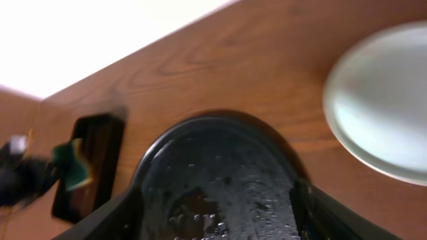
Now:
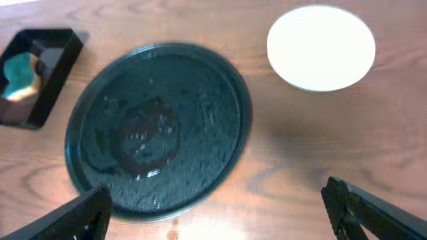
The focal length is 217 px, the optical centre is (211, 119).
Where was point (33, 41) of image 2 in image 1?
[87, 125]
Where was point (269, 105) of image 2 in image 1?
[345, 204]
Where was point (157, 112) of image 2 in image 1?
[201, 209]
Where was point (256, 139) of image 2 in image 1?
out of view
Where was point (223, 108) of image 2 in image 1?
[278, 207]
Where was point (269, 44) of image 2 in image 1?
[329, 108]
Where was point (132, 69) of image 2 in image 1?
[169, 150]
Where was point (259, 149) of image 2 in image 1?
out of view
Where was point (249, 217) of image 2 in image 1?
out of view
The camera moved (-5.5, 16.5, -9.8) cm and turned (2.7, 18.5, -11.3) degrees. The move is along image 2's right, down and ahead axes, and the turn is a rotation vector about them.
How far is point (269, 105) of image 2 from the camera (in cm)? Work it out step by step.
In image 1: (345, 204)
Lens distortion: small
With the camera's turn undone = (345, 204) rotated by (-2.7, -18.5, 11.3) degrees = (247, 221)
Parallax in y = 221 − 105 = 116 px
Pixels from centre = 221 − 119 = 102 px
Depth = (focal length × move down − pixels from centre × move ahead) / parallax = (217 × 16.5 − 102 × (-9.8)) / 116 = (3580.5 − (-999.6)) / 116 = 4580.1 / 116 = 39.5 cm
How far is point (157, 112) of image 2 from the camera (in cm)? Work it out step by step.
In image 1: (201, 209)
Lens distortion: small
With the camera's turn undone = (201, 209) rotated by (-2.7, -18.5, 11.3) degrees = (105, 218)
Parallax in y = 218 − 112 = 106 px
Pixels from centre = 218 − 119 = 99 px
Depth = (focal length × move down − pixels from centre × move ahead) / parallax = (217 × 16.5 − 99 × (-9.8)) / 106 = (3580.5 − (-970.2)) / 106 = 4550.7 / 106 = 42.9 cm
